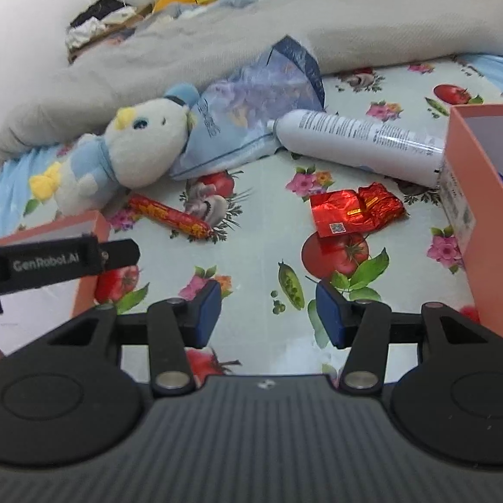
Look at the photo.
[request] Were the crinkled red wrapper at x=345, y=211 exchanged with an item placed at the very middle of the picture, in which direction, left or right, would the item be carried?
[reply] Right
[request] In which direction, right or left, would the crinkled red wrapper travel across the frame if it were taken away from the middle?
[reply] Right
